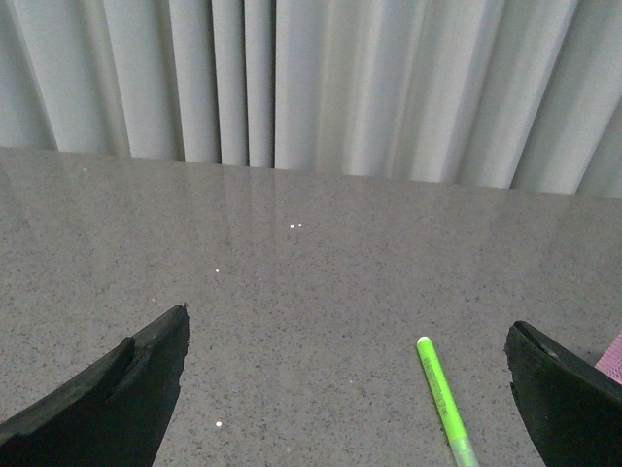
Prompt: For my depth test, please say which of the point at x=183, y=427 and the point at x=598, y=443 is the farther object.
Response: point at x=183, y=427

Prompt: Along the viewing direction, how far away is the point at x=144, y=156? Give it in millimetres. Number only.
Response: 719

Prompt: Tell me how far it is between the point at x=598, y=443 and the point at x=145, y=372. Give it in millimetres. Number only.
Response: 87

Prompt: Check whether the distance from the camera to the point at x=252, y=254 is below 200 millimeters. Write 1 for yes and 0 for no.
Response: 0

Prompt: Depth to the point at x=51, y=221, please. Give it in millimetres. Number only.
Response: 539

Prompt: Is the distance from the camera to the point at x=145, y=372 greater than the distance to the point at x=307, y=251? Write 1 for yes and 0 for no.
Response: 0

